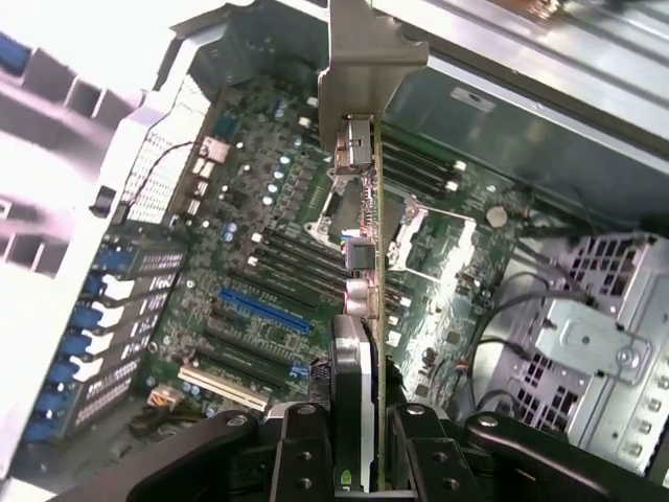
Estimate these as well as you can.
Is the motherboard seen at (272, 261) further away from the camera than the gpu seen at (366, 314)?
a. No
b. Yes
b.
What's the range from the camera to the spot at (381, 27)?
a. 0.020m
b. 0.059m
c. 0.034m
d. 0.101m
d.
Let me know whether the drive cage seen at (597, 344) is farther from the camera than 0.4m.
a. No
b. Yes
a.
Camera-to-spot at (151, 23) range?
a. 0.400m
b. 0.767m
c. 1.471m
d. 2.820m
a.
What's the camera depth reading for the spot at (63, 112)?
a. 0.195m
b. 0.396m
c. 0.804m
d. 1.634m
b.
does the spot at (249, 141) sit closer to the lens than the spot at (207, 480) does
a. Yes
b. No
b.
